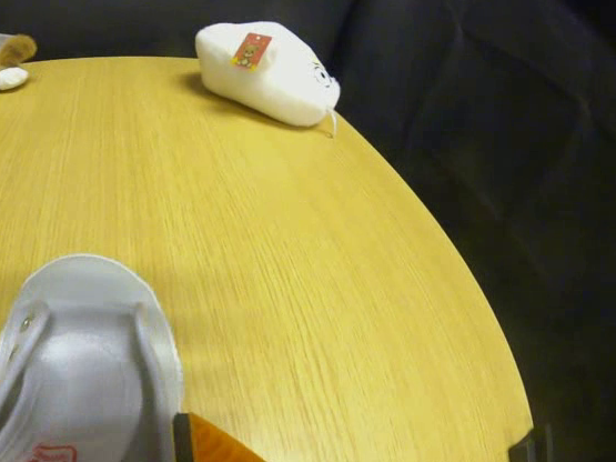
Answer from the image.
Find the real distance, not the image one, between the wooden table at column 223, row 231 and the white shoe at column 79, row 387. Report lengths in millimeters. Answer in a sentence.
As the crow flies, the wooden table at column 223, row 231 to the white shoe at column 79, row 387 is 163 millimeters.

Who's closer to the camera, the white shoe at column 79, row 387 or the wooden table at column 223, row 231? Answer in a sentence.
Of the white shoe at column 79, row 387 and the wooden table at column 223, row 231, nearest the camera position is the white shoe.

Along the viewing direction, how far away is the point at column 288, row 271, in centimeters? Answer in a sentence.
In camera coordinates, the point at column 288, row 271 has a depth of 25.2 centimeters.

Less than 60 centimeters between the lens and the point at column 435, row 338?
yep

